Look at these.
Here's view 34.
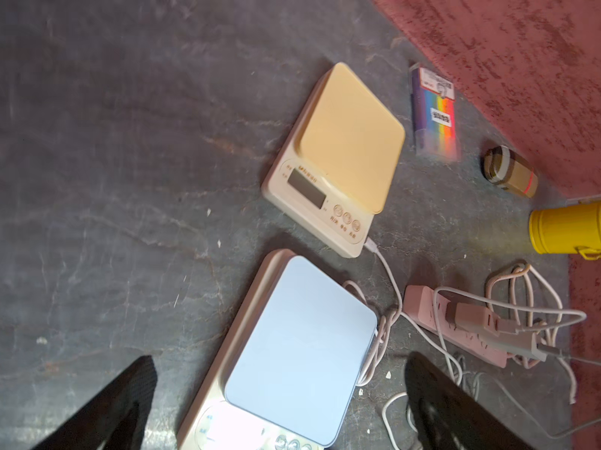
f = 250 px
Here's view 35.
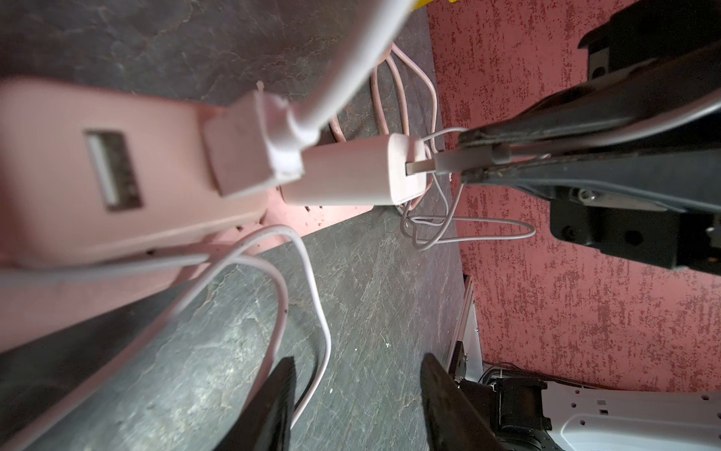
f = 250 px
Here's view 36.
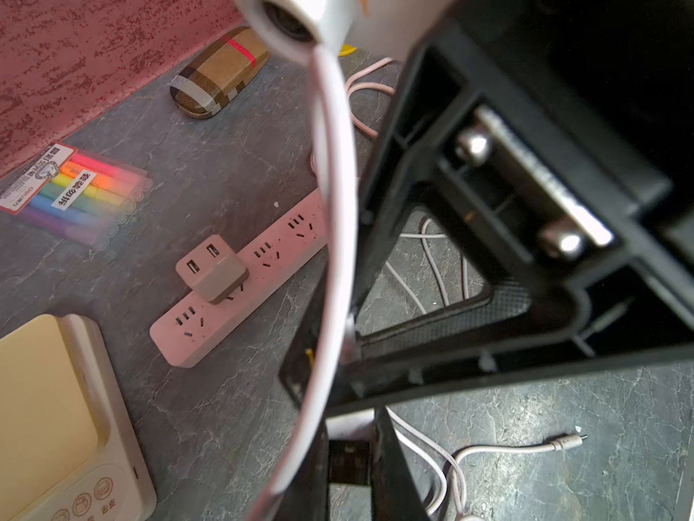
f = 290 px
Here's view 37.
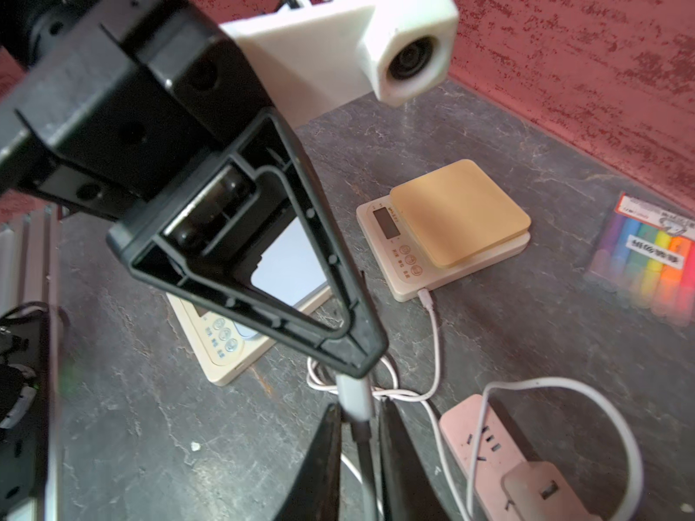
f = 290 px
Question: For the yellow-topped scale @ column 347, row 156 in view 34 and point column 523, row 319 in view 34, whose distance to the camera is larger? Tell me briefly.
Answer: It's point column 523, row 319 in view 34.

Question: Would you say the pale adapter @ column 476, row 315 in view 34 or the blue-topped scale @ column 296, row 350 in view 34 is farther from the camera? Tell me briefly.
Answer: The pale adapter is deeper.

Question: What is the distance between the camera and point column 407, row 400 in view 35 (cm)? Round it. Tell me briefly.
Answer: Close to 31 centimeters.

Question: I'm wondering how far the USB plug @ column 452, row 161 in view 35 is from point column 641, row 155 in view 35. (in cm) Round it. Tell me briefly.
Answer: Best guess: 5 centimeters.

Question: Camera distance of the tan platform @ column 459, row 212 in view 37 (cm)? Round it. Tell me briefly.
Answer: That's 34 centimeters.

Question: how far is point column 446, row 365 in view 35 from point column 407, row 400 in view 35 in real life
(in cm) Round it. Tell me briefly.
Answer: Close to 18 centimeters.

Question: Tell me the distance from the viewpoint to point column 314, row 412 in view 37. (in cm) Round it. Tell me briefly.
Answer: That's 28 centimeters.

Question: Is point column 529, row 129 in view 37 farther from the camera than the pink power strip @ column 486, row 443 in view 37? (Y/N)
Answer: Y

